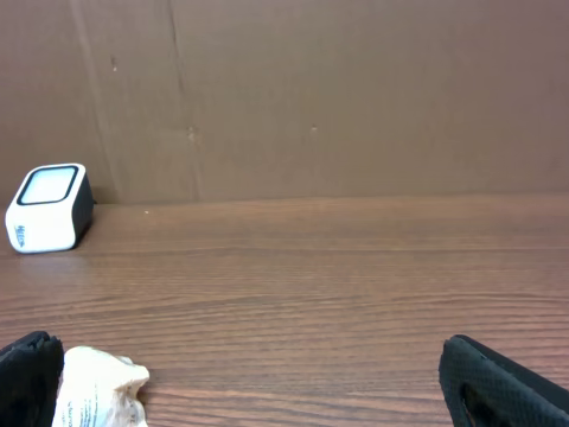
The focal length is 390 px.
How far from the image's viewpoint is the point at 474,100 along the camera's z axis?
1.844 feet

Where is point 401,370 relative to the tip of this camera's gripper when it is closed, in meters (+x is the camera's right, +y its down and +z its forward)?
(0.099, 0.091, 0.219)

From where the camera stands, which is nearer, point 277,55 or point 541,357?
point 541,357

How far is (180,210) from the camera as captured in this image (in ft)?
1.99

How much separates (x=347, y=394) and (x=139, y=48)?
0.52 m

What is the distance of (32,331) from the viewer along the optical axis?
1.204 ft

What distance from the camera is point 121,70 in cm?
55.4

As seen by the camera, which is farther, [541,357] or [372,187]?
[372,187]

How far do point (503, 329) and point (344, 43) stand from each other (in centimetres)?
39.8

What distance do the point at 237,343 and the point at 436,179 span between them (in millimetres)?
422

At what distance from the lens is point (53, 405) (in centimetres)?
8.8

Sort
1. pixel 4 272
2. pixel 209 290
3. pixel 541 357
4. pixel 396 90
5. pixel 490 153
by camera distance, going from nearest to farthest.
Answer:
1. pixel 541 357
2. pixel 209 290
3. pixel 4 272
4. pixel 396 90
5. pixel 490 153

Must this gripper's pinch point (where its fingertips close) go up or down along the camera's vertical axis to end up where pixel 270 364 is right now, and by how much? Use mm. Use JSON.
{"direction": "down", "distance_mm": 92}

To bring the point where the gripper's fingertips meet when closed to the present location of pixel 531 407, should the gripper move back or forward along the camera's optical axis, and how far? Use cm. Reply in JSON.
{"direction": "back", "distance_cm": 2.6}

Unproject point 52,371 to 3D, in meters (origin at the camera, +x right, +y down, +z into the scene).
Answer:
(-0.055, 0.038, 0.087)

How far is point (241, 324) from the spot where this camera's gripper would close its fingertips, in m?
0.28

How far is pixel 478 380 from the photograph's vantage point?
0.271 ft

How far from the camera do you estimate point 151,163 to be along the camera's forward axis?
2.020 feet

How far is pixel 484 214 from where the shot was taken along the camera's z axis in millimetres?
551

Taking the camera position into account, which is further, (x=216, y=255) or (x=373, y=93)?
(x=373, y=93)

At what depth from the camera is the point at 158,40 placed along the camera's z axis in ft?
1.76

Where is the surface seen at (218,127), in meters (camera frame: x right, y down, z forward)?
(-0.102, -0.133, 0.587)

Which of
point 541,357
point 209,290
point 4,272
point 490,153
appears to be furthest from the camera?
point 490,153

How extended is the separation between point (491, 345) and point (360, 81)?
377 mm

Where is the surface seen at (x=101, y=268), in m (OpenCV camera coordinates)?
(-0.229, 0.069, 0.464)

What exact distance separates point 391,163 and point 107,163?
1.506 feet

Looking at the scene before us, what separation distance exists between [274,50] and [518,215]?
40.6 centimetres
